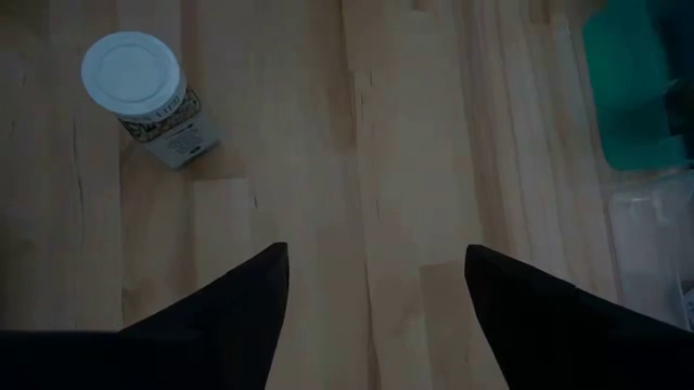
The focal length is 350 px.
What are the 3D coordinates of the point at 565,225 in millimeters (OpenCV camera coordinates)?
(213, 29, 346)

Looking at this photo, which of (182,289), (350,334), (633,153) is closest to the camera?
(182,289)

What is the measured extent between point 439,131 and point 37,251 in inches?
12.90

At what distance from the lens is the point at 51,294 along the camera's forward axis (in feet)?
0.79

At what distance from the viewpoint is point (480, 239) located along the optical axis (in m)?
0.32

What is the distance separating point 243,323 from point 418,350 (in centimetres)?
25.9

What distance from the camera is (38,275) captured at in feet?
0.79

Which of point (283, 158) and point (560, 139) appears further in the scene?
point (560, 139)

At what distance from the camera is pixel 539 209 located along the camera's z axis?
0.34 m

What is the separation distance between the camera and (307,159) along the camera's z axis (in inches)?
11.66

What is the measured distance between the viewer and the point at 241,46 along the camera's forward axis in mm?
297

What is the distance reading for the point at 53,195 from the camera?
250 millimetres

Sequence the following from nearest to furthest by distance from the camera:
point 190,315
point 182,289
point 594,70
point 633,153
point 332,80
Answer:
point 190,315 → point 182,289 → point 332,80 → point 633,153 → point 594,70

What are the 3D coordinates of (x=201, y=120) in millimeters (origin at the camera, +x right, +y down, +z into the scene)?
(-93, -48, 222)

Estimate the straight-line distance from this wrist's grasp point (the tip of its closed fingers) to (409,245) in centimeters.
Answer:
20.3

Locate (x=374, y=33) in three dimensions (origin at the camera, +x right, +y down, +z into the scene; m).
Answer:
(0.024, -0.152, 0.327)

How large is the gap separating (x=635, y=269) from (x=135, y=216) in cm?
46.7

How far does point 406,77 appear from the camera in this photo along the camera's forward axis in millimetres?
328

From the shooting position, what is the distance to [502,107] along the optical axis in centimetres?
34.8

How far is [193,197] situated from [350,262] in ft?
0.44

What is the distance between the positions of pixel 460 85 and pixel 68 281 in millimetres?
359

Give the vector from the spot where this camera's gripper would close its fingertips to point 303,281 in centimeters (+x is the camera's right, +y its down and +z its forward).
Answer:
(-4.7, 4.9, 17.2)

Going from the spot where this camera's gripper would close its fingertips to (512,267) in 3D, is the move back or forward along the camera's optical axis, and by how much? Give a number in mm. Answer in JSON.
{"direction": "back", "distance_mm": 22}

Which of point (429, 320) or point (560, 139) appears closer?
point (429, 320)

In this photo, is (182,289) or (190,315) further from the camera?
(182,289)

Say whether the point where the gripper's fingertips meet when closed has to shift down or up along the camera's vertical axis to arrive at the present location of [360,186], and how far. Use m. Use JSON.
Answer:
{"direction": "up", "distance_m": 0.027}

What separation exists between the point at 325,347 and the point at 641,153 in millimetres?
345
